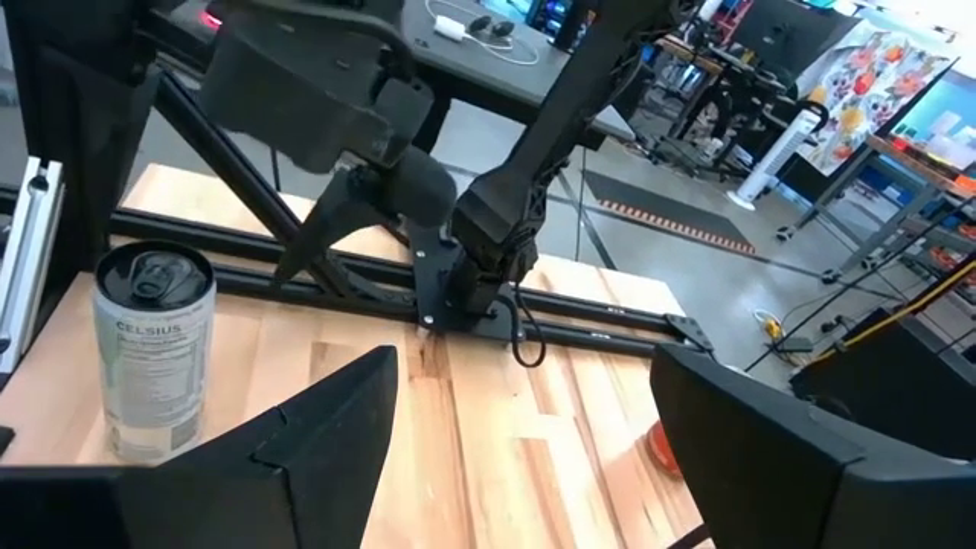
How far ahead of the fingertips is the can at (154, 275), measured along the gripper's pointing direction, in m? roughly 0.152 meters
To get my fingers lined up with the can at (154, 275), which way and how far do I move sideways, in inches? 7.4 inches to the left
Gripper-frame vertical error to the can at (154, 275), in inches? 1.4 inches down
